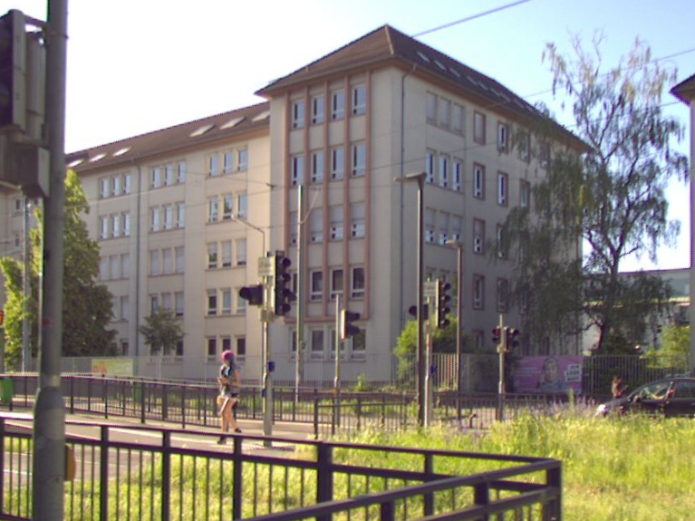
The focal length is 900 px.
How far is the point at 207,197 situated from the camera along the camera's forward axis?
64.9 m

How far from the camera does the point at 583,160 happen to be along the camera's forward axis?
135 feet

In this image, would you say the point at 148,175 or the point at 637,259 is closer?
the point at 637,259

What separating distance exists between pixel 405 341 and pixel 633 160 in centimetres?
1613

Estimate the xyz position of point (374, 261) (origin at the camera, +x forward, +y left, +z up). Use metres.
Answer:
(48.19, -1.35, -0.07)

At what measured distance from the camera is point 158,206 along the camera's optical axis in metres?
68.1

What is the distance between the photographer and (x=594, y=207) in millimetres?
41038

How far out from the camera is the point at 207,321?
63.8 m

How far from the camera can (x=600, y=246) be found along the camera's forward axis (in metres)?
45.3

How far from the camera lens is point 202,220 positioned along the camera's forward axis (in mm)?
64968

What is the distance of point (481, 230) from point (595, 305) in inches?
432

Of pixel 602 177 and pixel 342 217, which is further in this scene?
pixel 342 217

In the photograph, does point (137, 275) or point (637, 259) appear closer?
point (637, 259)

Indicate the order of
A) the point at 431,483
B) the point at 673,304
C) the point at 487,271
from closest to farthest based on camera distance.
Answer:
the point at 431,483 < the point at 673,304 < the point at 487,271

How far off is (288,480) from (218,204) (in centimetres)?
5536

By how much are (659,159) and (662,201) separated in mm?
3289

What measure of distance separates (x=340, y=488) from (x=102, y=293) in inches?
2202

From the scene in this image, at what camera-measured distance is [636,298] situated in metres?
41.9

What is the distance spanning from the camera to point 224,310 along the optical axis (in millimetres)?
63376

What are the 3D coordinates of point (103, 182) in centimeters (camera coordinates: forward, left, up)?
(7272, 1977, 612)

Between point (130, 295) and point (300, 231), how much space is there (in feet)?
74.1

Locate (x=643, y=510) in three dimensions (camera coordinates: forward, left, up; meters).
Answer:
(8.35, -2.72, -2.24)

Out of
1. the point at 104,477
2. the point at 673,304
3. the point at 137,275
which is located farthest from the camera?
the point at 137,275
